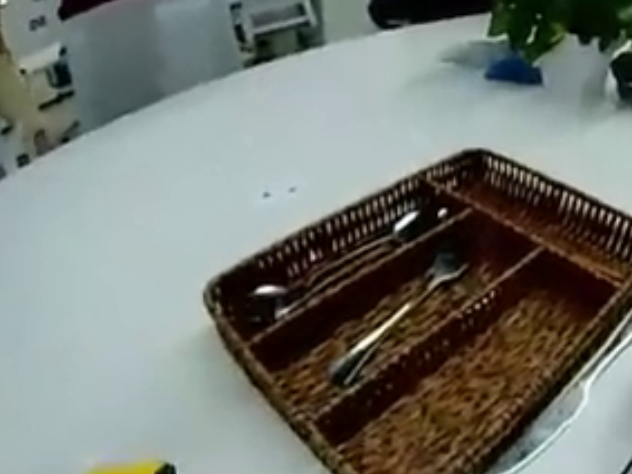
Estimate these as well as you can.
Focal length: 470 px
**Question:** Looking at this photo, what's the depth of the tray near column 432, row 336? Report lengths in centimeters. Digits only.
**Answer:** 32.0

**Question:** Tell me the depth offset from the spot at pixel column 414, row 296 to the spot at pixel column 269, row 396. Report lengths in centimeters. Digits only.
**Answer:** -7.5

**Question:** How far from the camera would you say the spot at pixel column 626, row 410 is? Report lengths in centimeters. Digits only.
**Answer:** 27.6

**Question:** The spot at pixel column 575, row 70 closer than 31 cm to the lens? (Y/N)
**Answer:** N

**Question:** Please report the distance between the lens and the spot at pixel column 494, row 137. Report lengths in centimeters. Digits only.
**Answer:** 64.6

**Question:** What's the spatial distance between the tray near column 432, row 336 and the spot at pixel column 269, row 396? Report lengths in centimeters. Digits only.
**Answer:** 12.7

